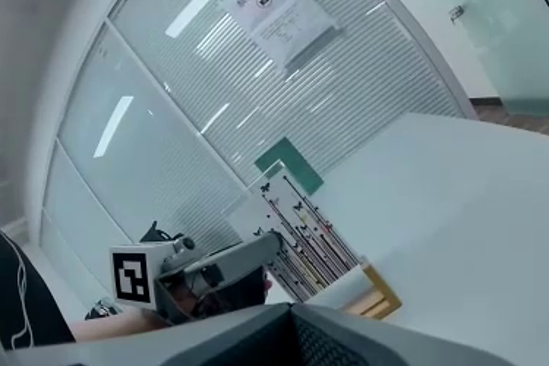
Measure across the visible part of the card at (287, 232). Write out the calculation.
Physical span: about 13.7 cm
Edges: (253, 188), (329, 285)
Span in pixels = sqrt((329 - 253)^2 + (285 - 188)^2) = 123 px
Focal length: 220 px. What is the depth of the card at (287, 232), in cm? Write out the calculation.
Distance from the camera = focal length * physical span / span in pixels = 220 * 13.7 / 123 = 24.5 cm
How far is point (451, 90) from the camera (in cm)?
82.1
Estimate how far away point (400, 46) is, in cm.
80.7
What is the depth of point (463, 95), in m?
0.819
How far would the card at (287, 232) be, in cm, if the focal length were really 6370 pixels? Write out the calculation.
Distance from the camera = focal length * physical span / span in pixels = 6370 * 13.7 / 123 = 709.5 cm
